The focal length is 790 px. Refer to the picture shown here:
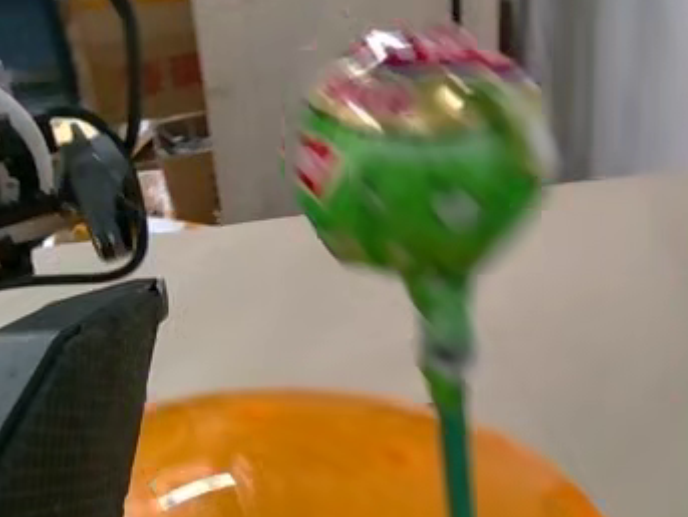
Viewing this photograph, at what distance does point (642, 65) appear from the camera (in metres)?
1.055

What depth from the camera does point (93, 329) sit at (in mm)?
83

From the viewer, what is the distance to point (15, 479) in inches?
2.59

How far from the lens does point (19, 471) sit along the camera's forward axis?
0.066 metres

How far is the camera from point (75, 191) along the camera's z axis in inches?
10.17

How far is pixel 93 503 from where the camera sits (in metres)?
0.081

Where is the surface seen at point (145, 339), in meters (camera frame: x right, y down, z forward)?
(-0.024, 0.010, 0.100)

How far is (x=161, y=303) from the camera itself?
0.107 meters

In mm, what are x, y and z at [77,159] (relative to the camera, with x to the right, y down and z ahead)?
(-85, -32, 258)

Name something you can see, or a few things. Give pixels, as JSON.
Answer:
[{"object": "green lollipop", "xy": [424, 173]}]

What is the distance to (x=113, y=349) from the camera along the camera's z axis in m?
0.088
